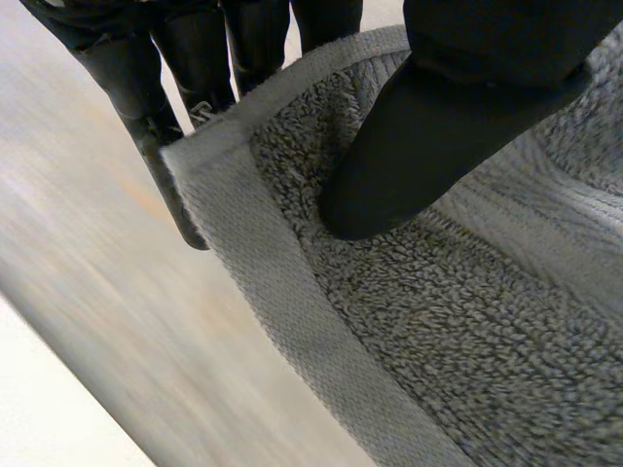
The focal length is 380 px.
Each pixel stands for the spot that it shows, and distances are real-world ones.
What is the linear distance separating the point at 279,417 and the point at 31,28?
645 millimetres

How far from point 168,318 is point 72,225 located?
18.3 cm

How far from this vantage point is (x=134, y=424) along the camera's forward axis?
469mm

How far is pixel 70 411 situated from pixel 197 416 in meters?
0.15

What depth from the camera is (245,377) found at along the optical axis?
18.75 inches

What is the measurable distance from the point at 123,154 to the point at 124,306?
8.12 inches

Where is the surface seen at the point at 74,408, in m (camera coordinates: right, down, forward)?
(-0.282, 0.203, 0.448)

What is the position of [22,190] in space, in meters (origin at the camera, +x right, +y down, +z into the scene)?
(-0.394, -0.063, 0.515)

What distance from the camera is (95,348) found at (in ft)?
1.58

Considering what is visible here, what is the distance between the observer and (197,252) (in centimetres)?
50.0

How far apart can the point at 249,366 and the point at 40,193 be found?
36.8 cm

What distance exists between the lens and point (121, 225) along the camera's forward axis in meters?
0.51

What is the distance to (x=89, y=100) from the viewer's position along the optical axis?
533 millimetres

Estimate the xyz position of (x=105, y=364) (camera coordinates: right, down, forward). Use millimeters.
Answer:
(-262, 162, 480)

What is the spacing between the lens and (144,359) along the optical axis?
18.91 inches

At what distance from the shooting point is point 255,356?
1.574ft

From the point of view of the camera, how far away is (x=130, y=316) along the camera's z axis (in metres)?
0.49

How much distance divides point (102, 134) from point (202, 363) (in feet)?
1.11
